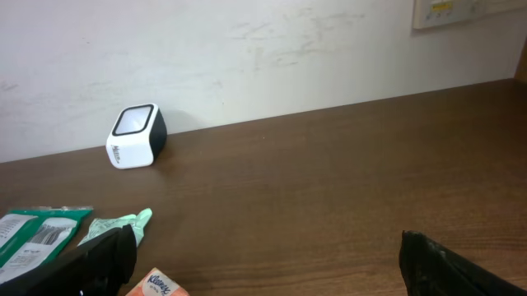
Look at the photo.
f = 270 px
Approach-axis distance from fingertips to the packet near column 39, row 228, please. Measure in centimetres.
Roughly 21.6 cm

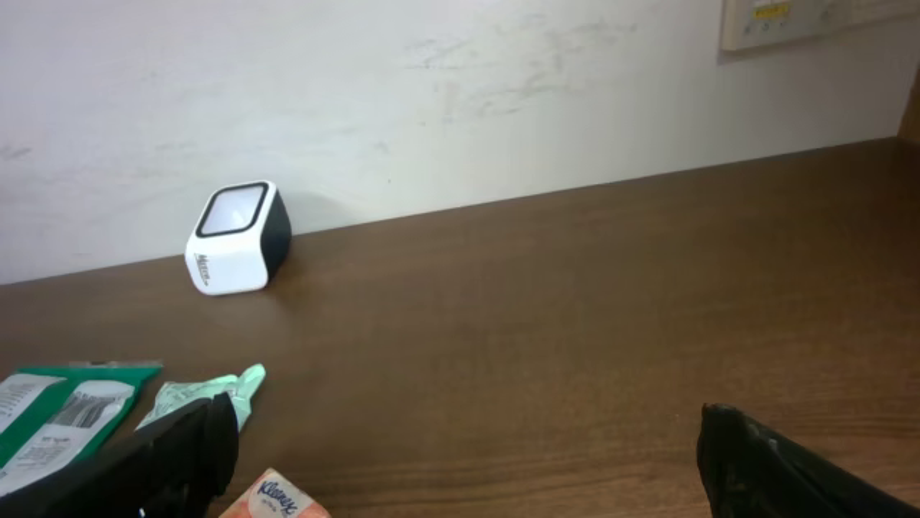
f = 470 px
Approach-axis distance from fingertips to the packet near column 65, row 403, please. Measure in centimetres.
Roughly 21.3 cm

